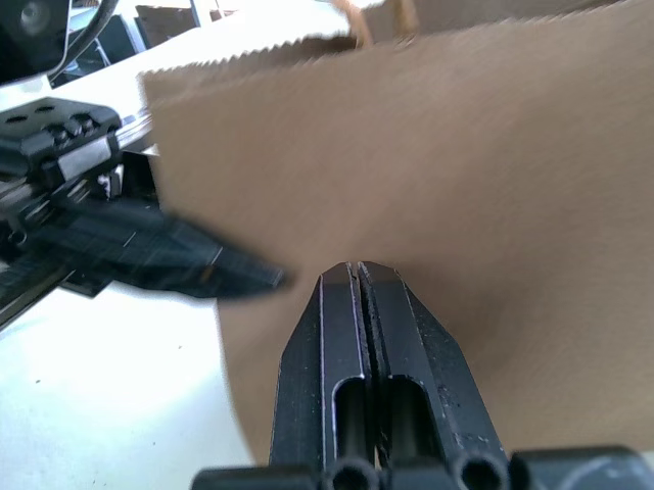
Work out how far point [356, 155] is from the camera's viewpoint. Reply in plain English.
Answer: 8.8 cm.
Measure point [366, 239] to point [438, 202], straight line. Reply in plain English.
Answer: That's roughly 1.9 cm.
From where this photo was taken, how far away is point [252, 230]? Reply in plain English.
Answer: About 10.8 cm.
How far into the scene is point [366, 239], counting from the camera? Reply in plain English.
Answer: Around 9.7 cm.
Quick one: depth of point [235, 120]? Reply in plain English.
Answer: About 9.5 cm from the camera.
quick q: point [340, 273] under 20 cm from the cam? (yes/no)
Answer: yes
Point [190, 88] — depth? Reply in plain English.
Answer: Its depth is about 9.6 cm.
